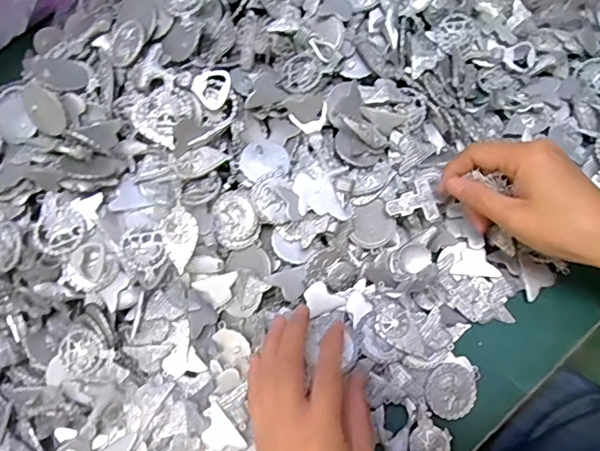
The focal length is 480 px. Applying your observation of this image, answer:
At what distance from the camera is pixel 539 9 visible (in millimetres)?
444

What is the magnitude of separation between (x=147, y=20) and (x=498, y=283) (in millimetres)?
333

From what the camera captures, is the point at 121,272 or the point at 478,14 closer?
the point at 121,272

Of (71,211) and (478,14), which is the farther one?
(478,14)

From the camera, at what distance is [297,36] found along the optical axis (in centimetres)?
37.9

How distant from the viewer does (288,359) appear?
29.4cm

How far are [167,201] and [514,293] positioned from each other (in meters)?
0.269

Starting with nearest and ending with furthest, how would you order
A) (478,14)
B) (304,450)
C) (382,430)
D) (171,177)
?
(304,450) < (382,430) < (171,177) < (478,14)

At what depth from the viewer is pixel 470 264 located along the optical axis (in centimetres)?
36.7

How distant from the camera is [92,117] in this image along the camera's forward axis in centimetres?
36.7

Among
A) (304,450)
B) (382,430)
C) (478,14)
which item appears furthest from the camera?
(478,14)

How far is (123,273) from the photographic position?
36.0 cm

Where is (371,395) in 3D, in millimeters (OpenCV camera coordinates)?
(51, 120, 338)

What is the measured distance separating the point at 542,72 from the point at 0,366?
19.83 inches

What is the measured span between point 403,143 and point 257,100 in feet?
0.391

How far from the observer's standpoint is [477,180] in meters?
0.338

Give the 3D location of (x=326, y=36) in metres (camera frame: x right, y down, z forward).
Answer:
(0.021, -0.149, 0.377)

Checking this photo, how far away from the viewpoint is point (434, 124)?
1.292 feet

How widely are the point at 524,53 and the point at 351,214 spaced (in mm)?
227

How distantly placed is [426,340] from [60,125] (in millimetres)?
313

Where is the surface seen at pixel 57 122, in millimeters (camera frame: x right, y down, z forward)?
(-182, -77, 360)

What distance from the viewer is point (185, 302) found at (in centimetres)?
35.5

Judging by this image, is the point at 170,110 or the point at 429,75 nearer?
the point at 170,110
